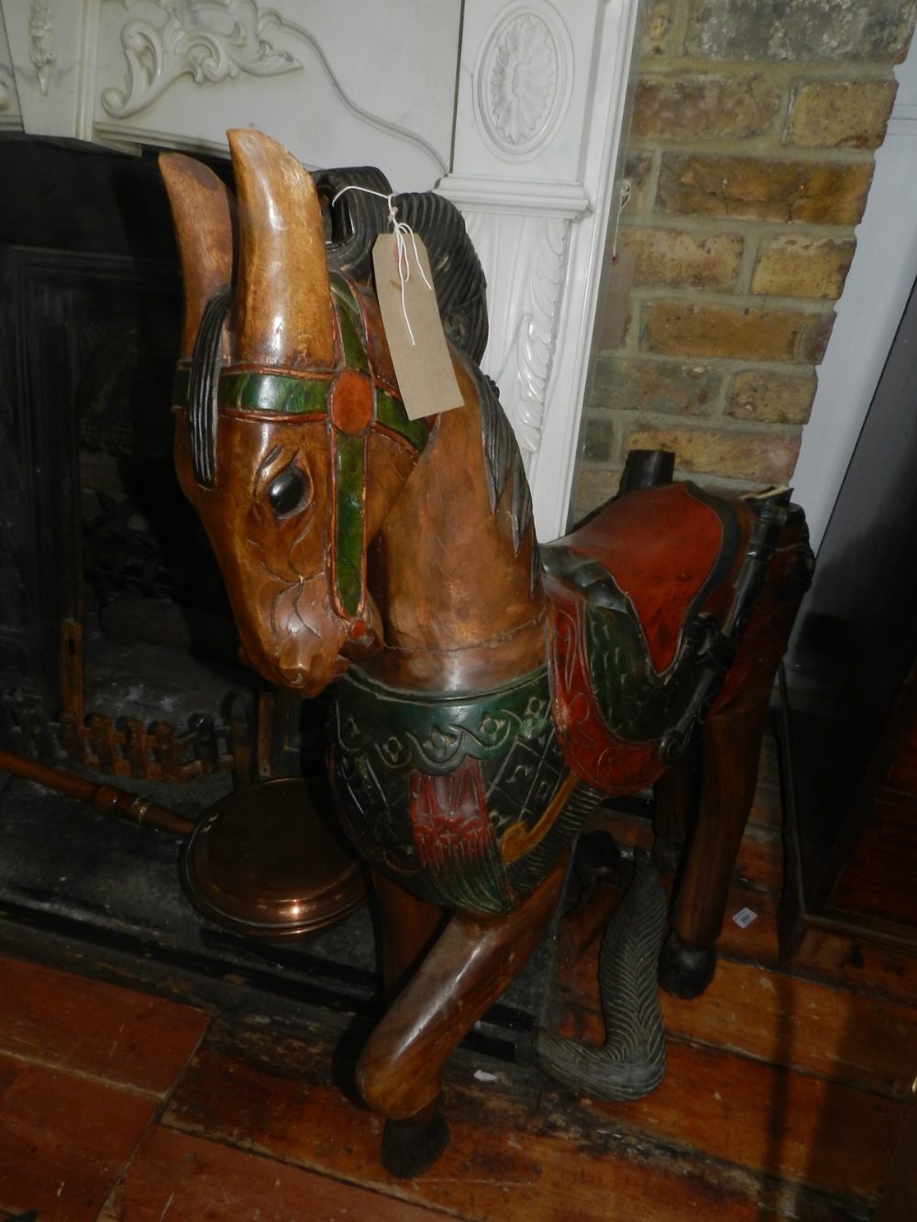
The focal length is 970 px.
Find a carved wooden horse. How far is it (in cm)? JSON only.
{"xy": [464, 622], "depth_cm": 71.7}
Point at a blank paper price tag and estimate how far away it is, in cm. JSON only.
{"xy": [414, 329], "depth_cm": 63.7}
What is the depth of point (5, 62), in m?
0.999
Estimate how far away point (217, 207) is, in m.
0.619
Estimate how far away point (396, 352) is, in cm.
62.6
